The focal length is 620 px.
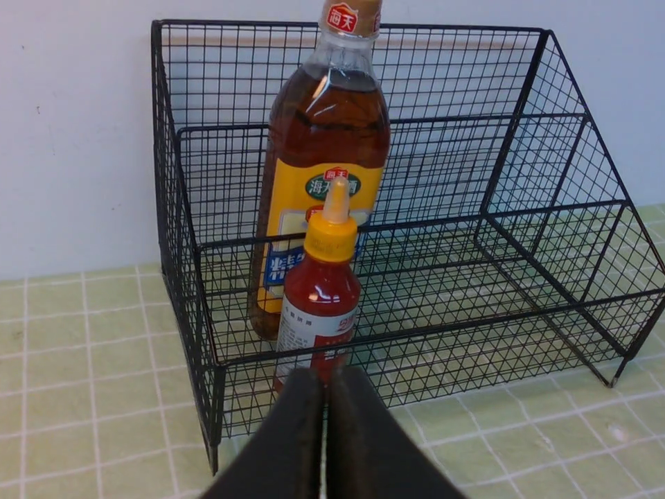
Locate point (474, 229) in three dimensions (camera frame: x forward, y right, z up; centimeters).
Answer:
(73.9, 16.7, 2.3)

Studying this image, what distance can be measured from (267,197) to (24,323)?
0.25 meters

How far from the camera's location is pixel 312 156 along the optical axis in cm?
39.0

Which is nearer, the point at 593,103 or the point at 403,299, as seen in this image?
the point at 403,299

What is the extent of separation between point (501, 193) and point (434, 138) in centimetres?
12.5

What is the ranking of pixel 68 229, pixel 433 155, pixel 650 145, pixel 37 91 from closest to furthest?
pixel 37 91, pixel 68 229, pixel 433 155, pixel 650 145

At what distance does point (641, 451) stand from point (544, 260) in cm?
26.1

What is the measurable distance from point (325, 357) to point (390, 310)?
0.20 m

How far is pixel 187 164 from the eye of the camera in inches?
21.96

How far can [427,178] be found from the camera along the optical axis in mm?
680

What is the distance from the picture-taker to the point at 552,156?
2.373ft

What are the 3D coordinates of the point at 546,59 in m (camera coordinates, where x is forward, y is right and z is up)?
(0.639, 0.215, 0.191)

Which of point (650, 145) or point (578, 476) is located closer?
point (578, 476)

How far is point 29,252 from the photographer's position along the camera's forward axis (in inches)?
21.91

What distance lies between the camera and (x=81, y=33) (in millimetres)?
459

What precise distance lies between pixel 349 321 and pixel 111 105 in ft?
0.88

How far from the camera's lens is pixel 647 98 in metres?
0.74

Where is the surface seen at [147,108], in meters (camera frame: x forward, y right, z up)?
(0.514, -0.153, 0.116)

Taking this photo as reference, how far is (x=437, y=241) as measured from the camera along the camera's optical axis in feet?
2.23

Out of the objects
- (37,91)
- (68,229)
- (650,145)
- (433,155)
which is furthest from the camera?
(650,145)

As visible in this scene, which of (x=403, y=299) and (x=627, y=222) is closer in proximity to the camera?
(x=403, y=299)

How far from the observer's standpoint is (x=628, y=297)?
52.0cm

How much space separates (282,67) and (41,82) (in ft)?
0.63
